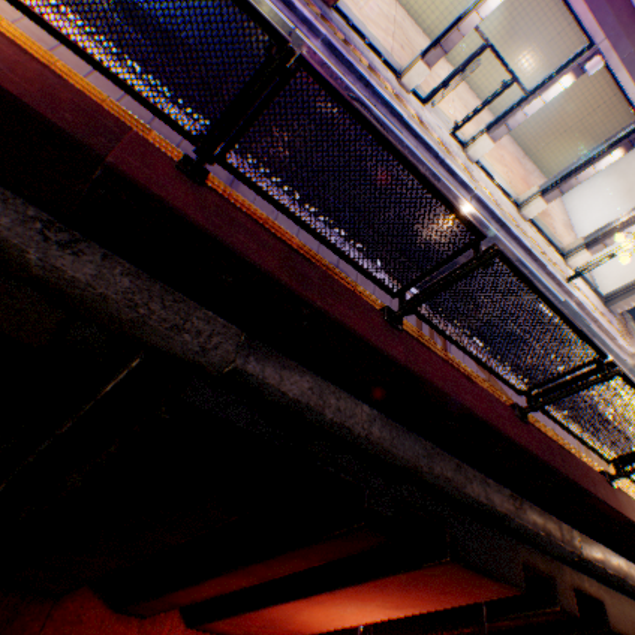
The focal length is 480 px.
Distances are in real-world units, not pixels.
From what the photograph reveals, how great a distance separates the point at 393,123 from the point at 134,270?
9.11m

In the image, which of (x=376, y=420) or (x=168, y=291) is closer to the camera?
(x=168, y=291)

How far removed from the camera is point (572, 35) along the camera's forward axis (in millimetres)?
17073

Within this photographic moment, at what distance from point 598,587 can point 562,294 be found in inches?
375

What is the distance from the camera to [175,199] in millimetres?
3703

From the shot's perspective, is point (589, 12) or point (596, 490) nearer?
point (596, 490)

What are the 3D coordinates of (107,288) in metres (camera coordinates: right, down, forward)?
(-1.57, -0.23, 3.91)

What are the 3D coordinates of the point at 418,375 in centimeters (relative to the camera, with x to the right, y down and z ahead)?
(103, 57, 472)

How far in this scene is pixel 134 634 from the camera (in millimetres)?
8617

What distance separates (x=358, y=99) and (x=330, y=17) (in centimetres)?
253

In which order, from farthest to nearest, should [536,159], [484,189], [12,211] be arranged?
1. [536,159]
2. [484,189]
3. [12,211]

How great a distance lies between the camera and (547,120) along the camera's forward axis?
19.5 metres

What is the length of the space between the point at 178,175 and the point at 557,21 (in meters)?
19.5

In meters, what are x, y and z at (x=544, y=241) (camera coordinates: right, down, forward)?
(7.82, -2.60, 15.47)

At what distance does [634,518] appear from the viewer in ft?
21.7

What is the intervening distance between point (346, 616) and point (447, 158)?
34.7ft

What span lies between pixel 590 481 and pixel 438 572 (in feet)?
8.05

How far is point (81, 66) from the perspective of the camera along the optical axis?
5210 millimetres

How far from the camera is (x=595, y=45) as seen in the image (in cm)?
1117

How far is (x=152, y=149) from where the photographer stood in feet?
12.5

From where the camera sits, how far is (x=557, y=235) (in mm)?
17529

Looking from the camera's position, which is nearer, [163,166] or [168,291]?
[163,166]

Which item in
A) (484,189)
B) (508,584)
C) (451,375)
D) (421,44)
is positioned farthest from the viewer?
(421,44)
